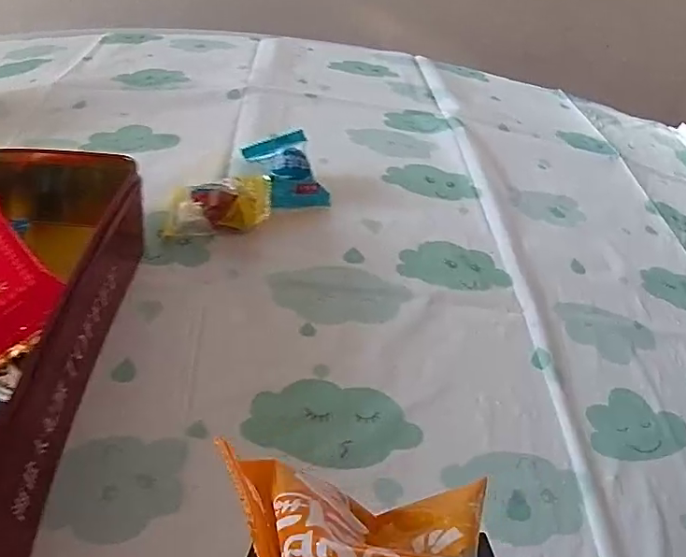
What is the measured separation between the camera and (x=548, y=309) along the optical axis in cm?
31.4

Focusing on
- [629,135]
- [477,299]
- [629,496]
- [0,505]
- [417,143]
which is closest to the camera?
[0,505]

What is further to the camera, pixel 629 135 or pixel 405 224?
pixel 629 135

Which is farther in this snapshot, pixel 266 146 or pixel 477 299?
pixel 266 146

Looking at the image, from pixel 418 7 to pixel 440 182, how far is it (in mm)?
934

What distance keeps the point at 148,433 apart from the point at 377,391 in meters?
0.100

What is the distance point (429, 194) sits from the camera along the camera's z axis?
1.254ft

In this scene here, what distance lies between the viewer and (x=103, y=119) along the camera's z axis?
0.405 meters

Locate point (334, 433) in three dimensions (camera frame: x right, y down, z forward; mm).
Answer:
(-4, 63, 229)

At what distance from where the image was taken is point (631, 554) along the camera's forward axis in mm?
203

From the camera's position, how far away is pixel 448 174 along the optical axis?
410 mm

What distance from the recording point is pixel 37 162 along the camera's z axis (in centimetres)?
27.2

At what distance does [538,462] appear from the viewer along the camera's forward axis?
23.3 centimetres

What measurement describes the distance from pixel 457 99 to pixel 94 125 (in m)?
0.323

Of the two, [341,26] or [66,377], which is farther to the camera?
[341,26]

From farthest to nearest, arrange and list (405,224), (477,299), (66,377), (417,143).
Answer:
(417,143) > (405,224) > (477,299) > (66,377)

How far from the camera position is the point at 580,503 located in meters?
0.220

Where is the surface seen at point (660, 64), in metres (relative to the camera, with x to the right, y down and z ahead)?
(0.749, -0.568, 1.196)

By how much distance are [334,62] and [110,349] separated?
0.411 metres

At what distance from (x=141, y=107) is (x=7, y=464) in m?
0.338

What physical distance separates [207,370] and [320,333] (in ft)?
0.186

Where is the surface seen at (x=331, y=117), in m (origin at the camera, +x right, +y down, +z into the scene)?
(-0.010, -0.130, 0.450)

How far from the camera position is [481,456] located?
0.758 feet
